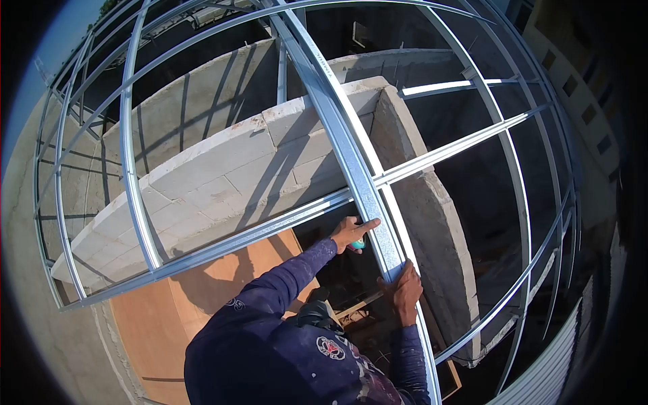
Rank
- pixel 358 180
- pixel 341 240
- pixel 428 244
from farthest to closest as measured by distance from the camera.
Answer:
pixel 428 244 > pixel 358 180 > pixel 341 240

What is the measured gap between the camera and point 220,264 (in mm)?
1418

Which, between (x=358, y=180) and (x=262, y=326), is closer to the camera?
(x=262, y=326)

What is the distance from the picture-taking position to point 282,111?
2.595 feet

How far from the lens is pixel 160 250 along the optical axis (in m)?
1.24

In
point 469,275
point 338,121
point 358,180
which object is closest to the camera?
point 358,180

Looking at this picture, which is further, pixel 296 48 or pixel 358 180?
pixel 296 48

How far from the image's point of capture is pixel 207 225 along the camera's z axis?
123.2 cm

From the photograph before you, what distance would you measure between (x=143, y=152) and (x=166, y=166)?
124.86 inches

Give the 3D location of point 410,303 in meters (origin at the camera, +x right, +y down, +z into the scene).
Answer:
(0.232, 0.258, 0.425)

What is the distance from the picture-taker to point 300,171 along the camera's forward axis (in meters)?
1.24

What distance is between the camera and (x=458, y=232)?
0.81 meters

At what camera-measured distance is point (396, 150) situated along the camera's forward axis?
39.65 inches

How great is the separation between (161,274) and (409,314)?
2.876ft

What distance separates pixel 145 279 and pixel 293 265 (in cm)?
74.2

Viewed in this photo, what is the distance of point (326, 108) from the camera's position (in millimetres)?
732

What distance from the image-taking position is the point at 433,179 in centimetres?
86.7

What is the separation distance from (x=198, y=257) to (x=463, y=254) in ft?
3.80

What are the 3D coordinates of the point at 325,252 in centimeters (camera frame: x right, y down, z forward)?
(2.2, 13.1, 48.8)

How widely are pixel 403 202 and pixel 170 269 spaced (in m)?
1.26

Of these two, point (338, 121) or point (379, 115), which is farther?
point (379, 115)

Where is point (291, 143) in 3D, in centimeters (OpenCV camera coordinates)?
(-12.2, -26.8, 97.8)

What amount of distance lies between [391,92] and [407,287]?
817 mm
